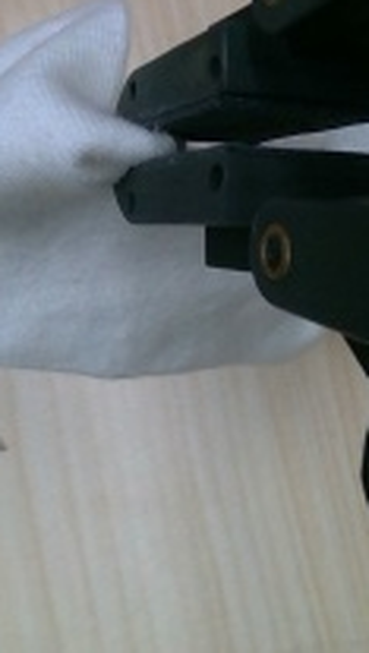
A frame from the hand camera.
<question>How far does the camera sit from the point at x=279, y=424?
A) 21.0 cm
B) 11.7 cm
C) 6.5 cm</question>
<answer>A)</answer>
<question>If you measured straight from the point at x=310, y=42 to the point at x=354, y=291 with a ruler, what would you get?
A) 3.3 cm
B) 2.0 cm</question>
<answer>A)</answer>
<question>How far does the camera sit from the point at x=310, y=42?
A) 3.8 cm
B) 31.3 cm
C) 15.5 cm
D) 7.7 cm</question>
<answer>D)</answer>
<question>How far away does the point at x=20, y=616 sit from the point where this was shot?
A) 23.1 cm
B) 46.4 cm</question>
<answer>A)</answer>
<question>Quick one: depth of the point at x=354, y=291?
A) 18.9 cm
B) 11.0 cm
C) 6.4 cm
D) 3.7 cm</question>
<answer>C)</answer>
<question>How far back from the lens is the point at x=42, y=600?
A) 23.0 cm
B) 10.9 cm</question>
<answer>A)</answer>
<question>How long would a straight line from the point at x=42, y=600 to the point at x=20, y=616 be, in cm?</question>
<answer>0.9 cm</answer>
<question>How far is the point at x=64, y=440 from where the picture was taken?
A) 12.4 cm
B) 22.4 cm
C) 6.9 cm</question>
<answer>B)</answer>
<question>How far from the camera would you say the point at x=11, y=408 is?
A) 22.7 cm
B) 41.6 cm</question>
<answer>A)</answer>
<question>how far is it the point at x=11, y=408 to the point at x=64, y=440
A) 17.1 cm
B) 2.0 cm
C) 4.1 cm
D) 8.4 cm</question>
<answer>B)</answer>
